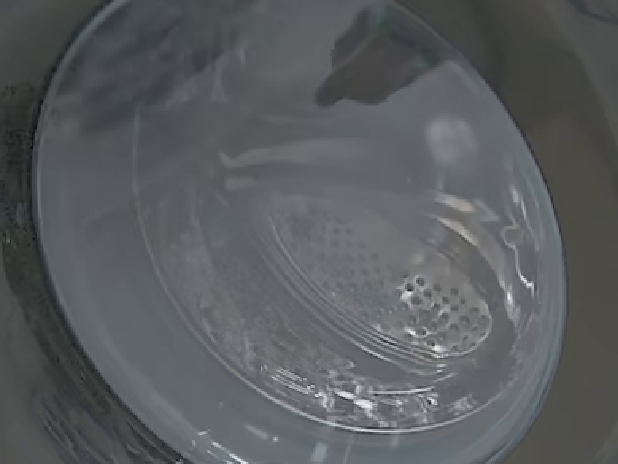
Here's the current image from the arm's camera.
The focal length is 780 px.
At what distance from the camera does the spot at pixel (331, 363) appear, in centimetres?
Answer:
around 48.7 centimetres
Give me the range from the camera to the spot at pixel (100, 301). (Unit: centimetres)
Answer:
around 51.8 centimetres
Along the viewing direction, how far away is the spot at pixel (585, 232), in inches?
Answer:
around 13.9 inches
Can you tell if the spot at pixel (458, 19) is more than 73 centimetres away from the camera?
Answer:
no
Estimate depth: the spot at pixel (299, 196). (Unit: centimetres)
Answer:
around 46.3 centimetres
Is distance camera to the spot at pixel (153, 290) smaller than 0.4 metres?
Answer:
no
